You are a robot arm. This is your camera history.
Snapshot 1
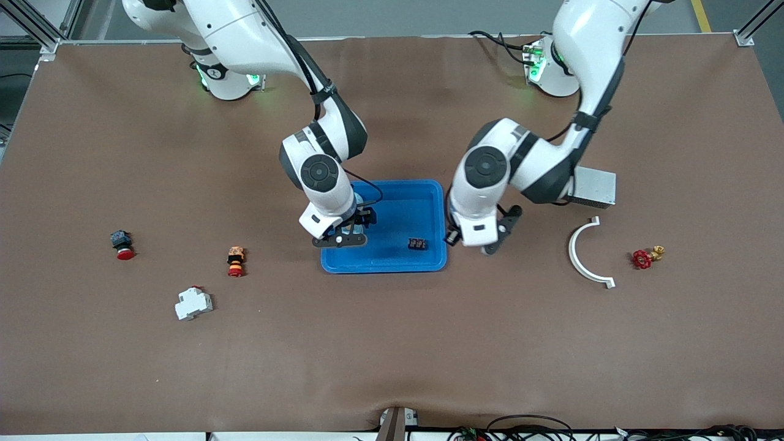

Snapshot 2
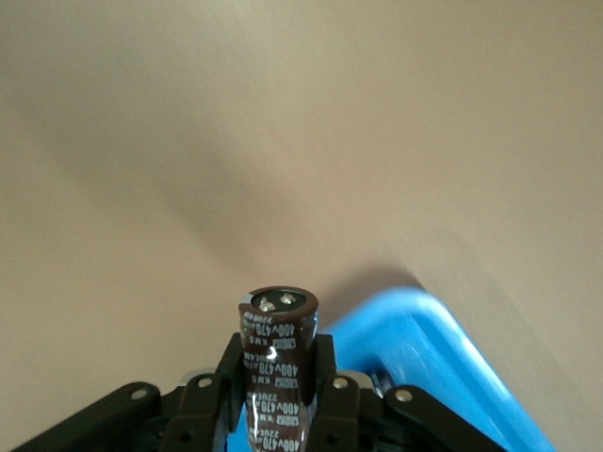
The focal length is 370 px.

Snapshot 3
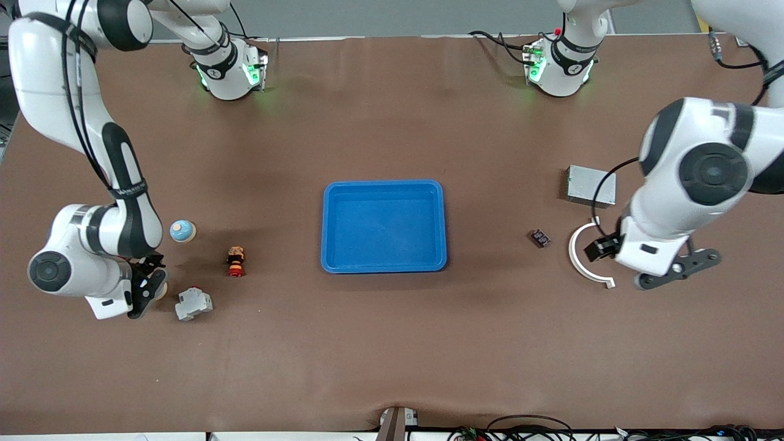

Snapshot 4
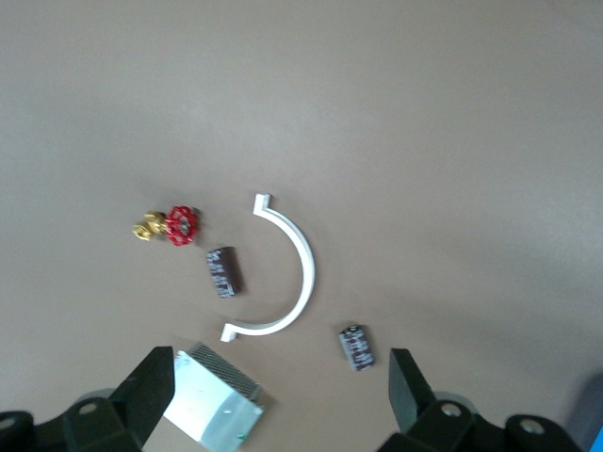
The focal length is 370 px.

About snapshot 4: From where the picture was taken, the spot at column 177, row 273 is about 50.1cm away.
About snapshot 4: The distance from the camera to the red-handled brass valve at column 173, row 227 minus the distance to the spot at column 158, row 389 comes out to 31.0cm.
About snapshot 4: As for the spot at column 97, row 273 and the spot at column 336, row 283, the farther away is the spot at column 97, row 273.
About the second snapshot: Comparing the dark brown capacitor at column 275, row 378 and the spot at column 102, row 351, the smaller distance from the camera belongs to the dark brown capacitor at column 275, row 378.
